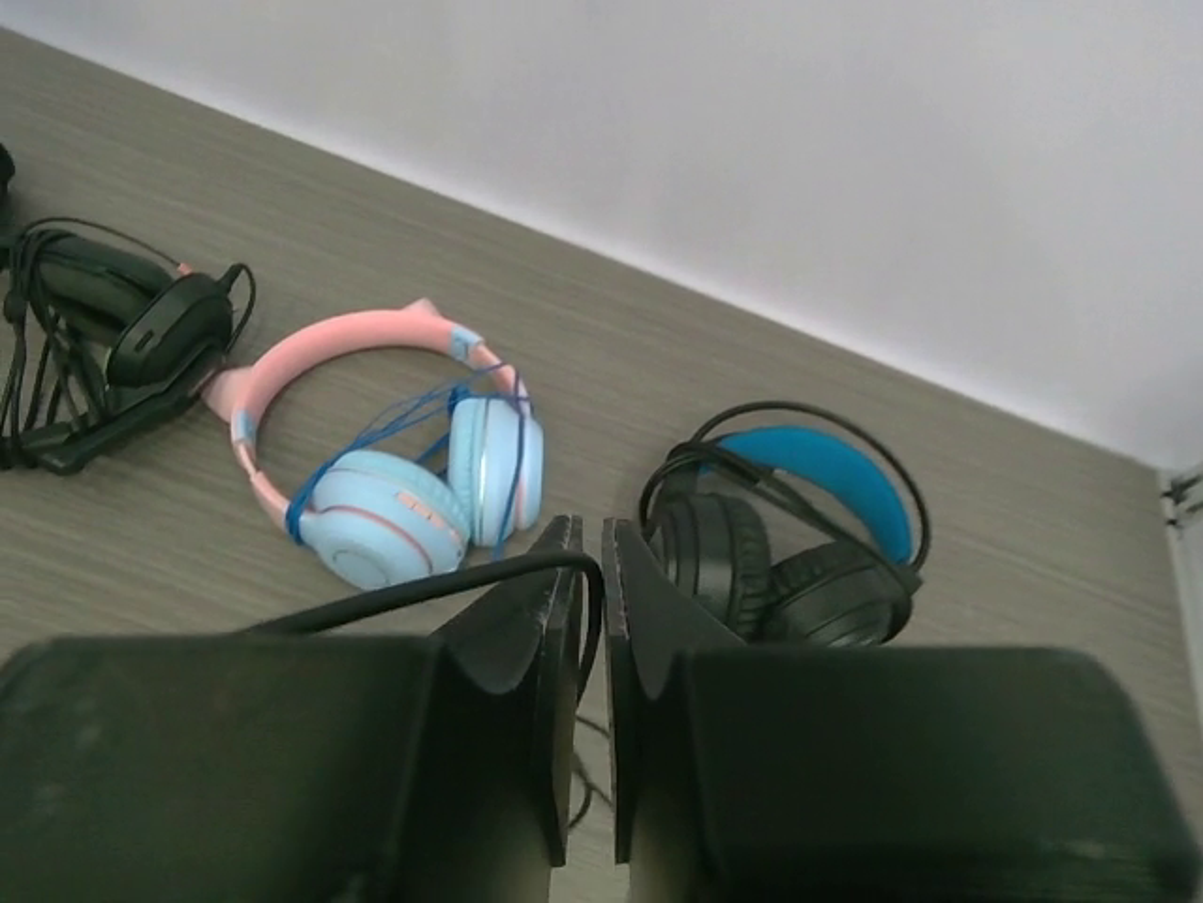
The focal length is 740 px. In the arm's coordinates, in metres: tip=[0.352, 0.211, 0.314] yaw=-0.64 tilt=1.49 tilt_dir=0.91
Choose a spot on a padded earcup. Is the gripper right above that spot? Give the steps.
Padded earcup: at (837, 597)
Going straight down, the gripper lands at: (494, 803)
Error right in the picture ≈ 0.169 m
Error up in the picture ≈ 0.091 m
Picture right, in the arm's axes = (cos(yaw), sin(yaw)) = (cos(-0.64), sin(-0.64)) = (0.802, -0.597)
Picture up, in the arm's axes = (-sin(yaw), cos(yaw)) = (0.597, 0.802)
Move = error right · picture right + error up · picture up = 0.169 · (0.802, -0.597) + 0.091 · (0.597, 0.802) = (0.190, -0.028) m
New position = tip + move = (0.352, 0.211) + (0.190, -0.028) = (0.542, 0.183) m
Distance to move = √(0.190² + (-0.028)²) = 0.192 m
Lined up (within 0.02 m)? 0.192 ≥ 0.02, so no
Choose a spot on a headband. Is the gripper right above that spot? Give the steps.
Headband: at (239, 394)
Going straight down, the gripper lands at: (494, 803)
Error right in the picture ≈ -0.178 m
Error up in the picture ≈ 0.215 m
Picture right, in the arm's axes = (cos(yaw), sin(yaw)) = (cos(-0.64), sin(-0.64)) = (0.802, -0.597)
Picture up, in the arm's axes = (-sin(yaw), cos(yaw)) = (0.597, 0.802)
Move = error right · picture right + error up · picture up = -0.178 · (0.802, -0.597) + 0.215 · (0.597, 0.802) = (-0.014, 0.279) m
New position = tip + move = (0.352, 0.211) + (-0.014, 0.279) = (0.338, 0.490) m
Distance to move = √((-0.014)² + 0.279²) = 0.279 m
Lined up (within 0.02 m)? 0.279 ≥ 0.02, so no
